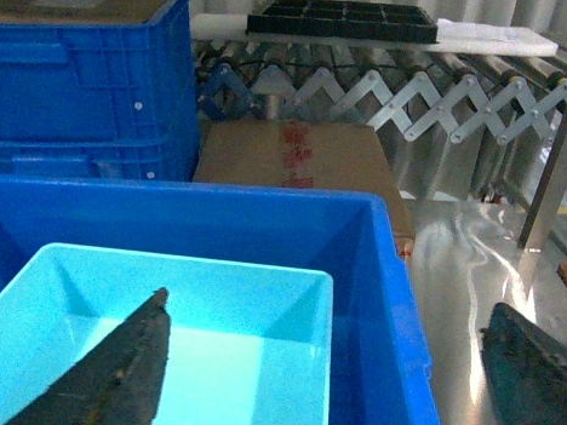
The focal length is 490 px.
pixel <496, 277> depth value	960 mm
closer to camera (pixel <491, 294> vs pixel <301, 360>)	pixel <301, 360>
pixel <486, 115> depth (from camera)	1128 mm
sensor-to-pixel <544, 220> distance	988 mm
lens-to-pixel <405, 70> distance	1133 mm
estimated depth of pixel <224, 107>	1172 mm
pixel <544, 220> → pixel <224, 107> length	750 mm
